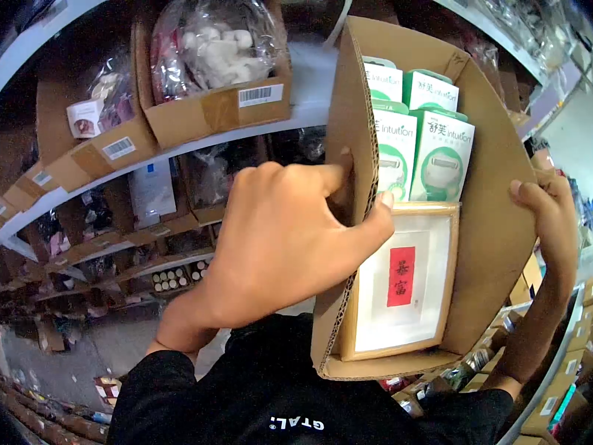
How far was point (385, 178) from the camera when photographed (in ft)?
0.798

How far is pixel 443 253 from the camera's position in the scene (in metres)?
0.246

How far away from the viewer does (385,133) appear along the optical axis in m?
0.221

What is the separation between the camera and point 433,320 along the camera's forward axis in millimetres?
254

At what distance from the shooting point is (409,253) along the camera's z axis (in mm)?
247

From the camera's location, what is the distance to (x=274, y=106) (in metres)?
0.300

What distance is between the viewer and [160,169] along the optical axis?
52.5 cm

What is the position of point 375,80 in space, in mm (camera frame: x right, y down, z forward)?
(102, -186, 242)

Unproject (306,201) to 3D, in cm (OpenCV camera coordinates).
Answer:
(0.5, -1.0, 11.5)

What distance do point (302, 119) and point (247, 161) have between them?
0.673 ft

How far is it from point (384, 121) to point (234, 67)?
20.5 cm

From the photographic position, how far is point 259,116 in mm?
309

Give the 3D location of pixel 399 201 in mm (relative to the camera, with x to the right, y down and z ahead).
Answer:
(121, -25, 248)

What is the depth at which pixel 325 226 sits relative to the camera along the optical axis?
120 millimetres
